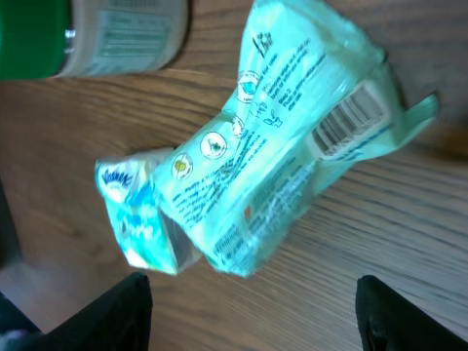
If you ran np.flipud on the photo, which side would the packet at pixel (313, 117) appear on, right or left? Answer: right
After applying np.flipud to the image, which would appear higher, the jar lid or the packet at pixel (313, 117)? Answer: the packet
To widen the gap between the packet at pixel (313, 117) and the jar lid by moving only the jar lid, should it be shoved left or right in the image? Answer: left
Which half of the photo, right or left, would you crop off to get rid of the jar lid? Answer: left
